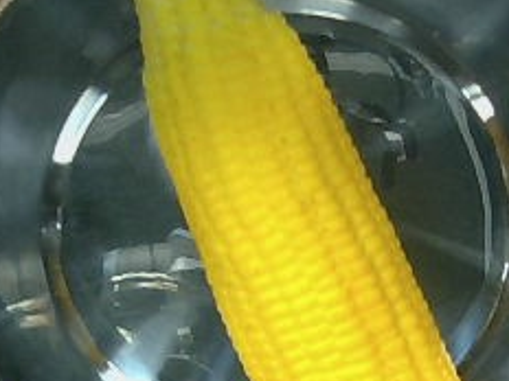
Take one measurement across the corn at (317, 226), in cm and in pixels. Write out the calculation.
True size: about 4.4 cm
Edge pixels: (208, 275), (378, 200)
Apparent size = sqrt((378 - 208)^2 + (275 - 200)^2) = 186 px
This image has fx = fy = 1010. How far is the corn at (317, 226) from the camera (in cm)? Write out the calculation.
Depth = focal length * true size / apparent size = 1010 * 4.4 / 186 = 23.9 cm
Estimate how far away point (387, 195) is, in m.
0.286
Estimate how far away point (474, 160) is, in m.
0.279
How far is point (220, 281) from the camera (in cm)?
23.8
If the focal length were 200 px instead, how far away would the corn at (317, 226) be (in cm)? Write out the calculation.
Depth = focal length * true size / apparent size = 200 * 4.4 / 186 = 4.7 cm
